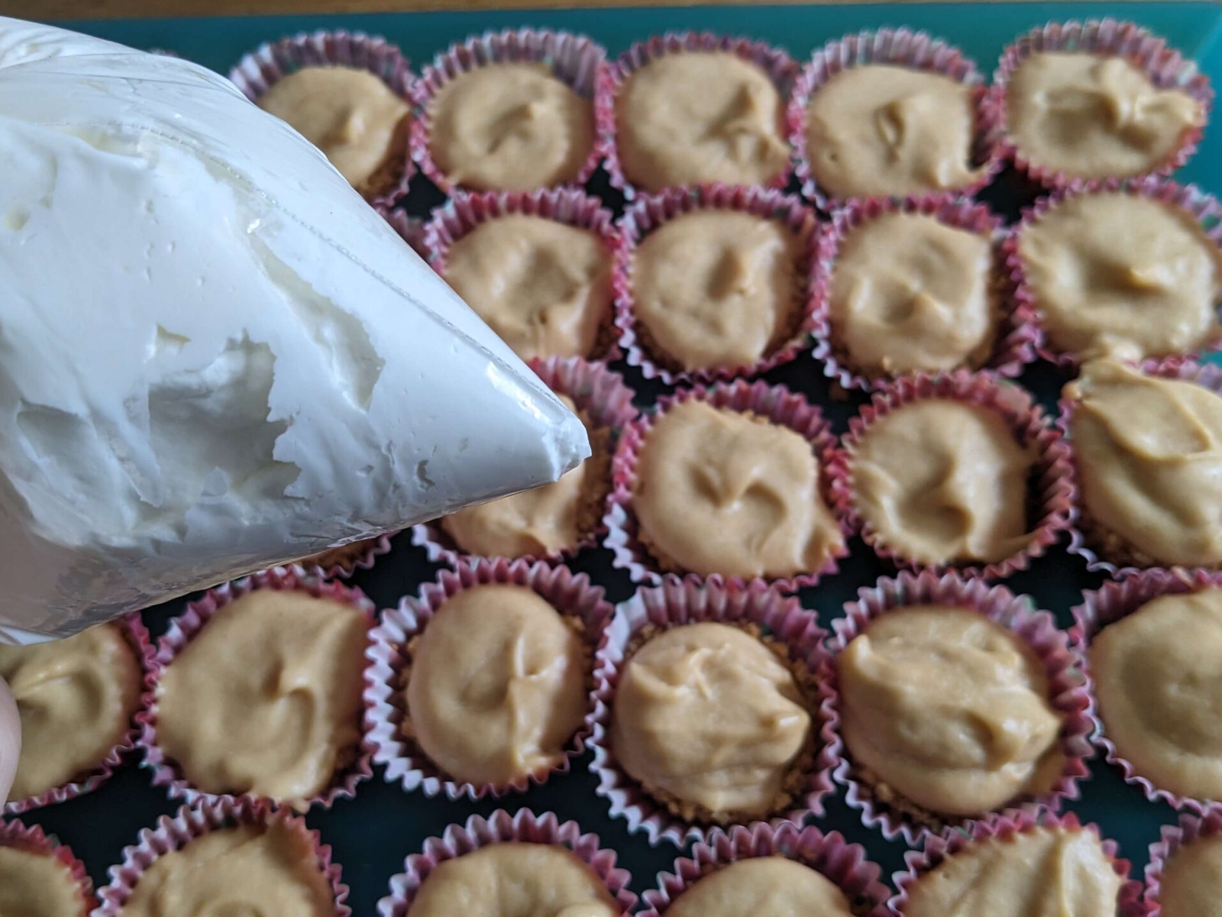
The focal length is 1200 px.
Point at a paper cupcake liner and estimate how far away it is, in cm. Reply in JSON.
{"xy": [711, 609], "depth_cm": 22.4}
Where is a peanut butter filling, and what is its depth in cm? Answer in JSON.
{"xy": [1205, 697], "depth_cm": 20.3}
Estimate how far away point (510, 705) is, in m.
0.205
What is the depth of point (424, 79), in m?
0.278
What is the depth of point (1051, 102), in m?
0.264
